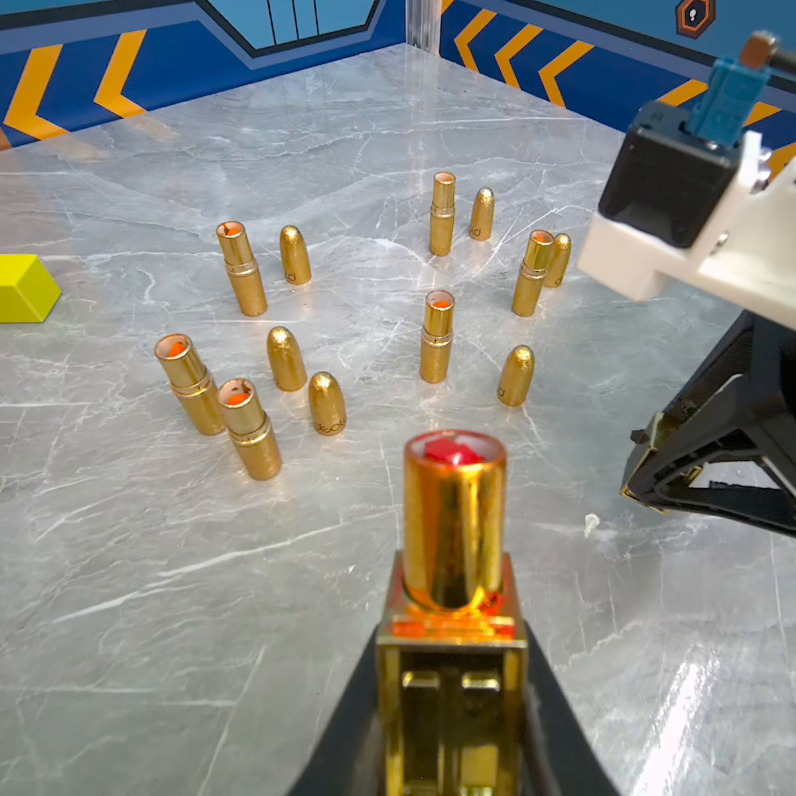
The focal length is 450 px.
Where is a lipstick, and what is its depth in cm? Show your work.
Position in the image: (453, 523)
Endpoints: (383, 613), (520, 613)
Size in the image = 520 − 383 = 137 px
Physical size ≈ 2.2 cm
Distance from the camera = focal length × physical size ÷ size in the image = 450 × 2.2 ÷ 137 = 7.2 cm
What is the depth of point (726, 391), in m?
0.16
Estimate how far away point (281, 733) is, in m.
0.18
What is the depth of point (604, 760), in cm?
18.2
